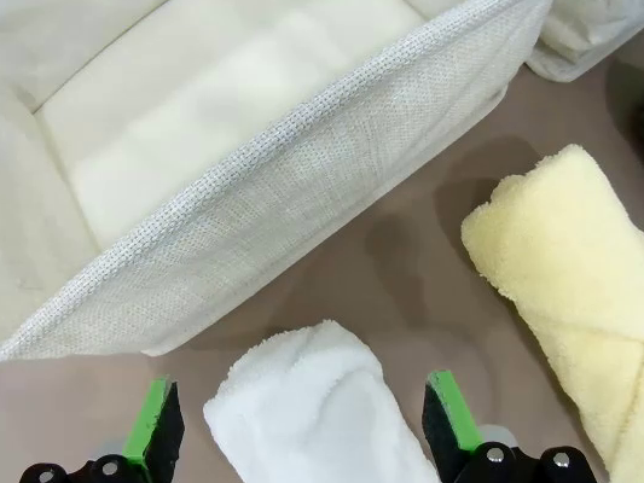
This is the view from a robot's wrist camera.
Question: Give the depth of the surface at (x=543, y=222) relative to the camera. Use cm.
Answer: 17.3 centimeters

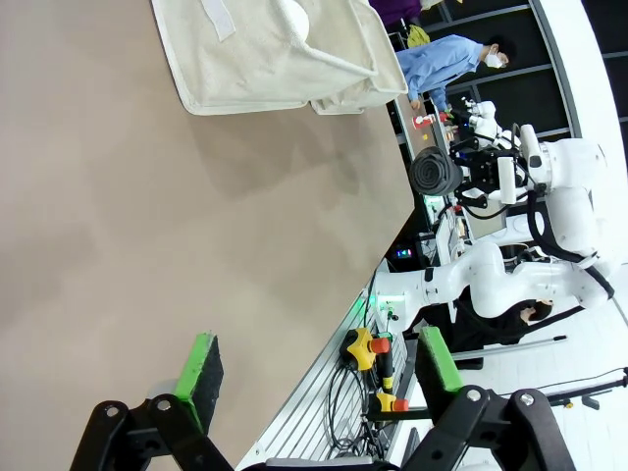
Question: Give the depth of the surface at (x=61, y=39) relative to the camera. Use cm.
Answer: 20.2 centimeters

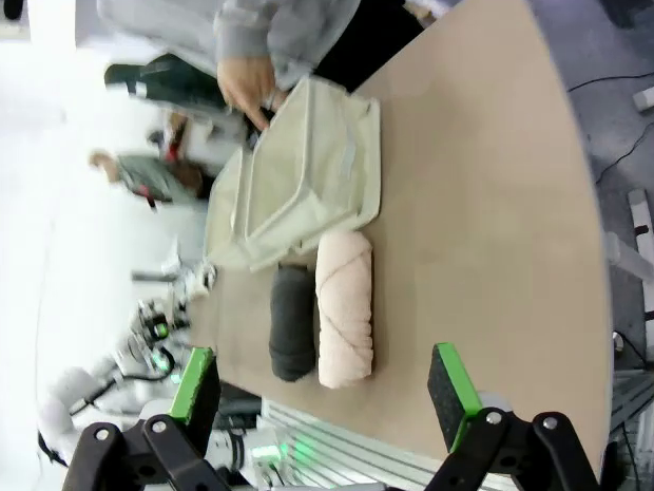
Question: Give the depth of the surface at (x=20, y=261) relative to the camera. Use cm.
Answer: 363.1 centimeters

